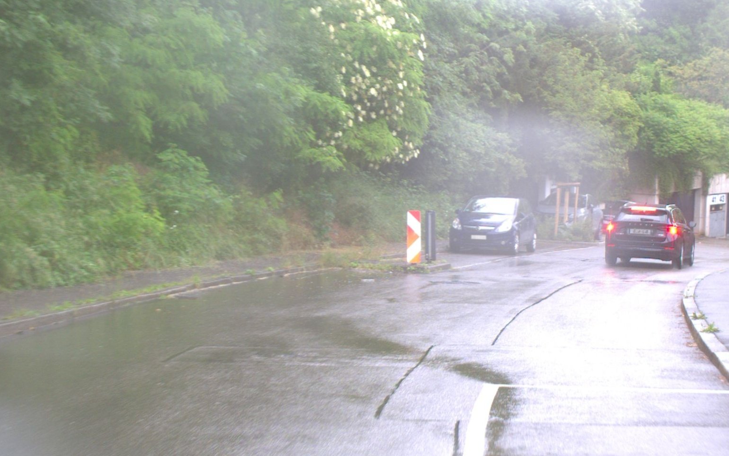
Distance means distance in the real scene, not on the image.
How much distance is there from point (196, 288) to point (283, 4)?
37.3 ft

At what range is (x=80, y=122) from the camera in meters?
25.3

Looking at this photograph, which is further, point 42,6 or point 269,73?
point 269,73

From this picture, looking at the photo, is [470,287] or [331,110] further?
[331,110]

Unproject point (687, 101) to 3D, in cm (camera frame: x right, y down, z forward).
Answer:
(1428, -558, 7207)

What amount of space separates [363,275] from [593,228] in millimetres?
20465

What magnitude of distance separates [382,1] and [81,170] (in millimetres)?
12578

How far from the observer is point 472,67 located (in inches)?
1844

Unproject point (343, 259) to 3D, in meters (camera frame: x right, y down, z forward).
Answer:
(-0.41, 0.61, 31.23)

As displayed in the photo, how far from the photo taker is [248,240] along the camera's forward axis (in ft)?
99.6

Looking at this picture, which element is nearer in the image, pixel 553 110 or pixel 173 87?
pixel 173 87

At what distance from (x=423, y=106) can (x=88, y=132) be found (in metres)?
13.8

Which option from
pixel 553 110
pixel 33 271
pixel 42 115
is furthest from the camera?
pixel 553 110

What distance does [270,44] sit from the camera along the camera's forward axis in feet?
103

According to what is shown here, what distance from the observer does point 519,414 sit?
37.7 ft

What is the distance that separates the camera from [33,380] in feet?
66.3

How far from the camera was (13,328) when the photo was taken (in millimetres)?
16968

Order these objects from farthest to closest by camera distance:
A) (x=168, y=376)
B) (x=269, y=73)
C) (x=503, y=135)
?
(x=503, y=135) > (x=269, y=73) > (x=168, y=376)

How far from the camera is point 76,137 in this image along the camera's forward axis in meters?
24.7

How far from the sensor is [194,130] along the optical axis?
3085 centimetres

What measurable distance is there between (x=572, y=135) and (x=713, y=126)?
1894 cm

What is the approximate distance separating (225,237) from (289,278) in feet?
11.9

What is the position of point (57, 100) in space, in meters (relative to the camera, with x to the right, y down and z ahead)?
(-4.59, -1.90, 24.32)
